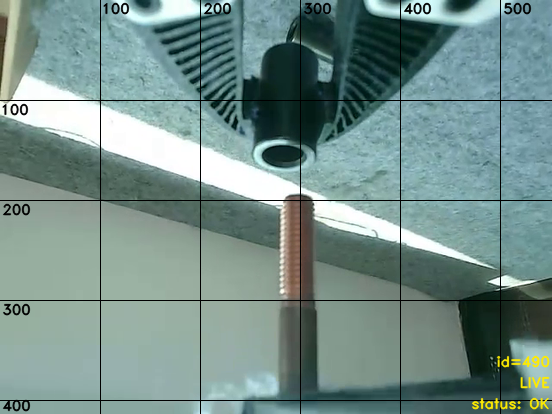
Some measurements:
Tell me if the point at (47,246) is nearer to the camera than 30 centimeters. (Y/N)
N
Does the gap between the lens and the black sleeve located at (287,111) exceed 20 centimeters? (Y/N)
N
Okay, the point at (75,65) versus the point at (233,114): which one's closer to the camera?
Closer: the point at (233,114)
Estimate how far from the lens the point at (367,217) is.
About 47.3 centimeters.
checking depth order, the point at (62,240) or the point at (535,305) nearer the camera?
The point at (62,240), it seems.
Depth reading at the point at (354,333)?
That's 59.4 centimeters.
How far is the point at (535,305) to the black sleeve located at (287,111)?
Looks like 73.7 centimeters.
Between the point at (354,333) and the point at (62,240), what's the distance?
approx 42.5 centimeters
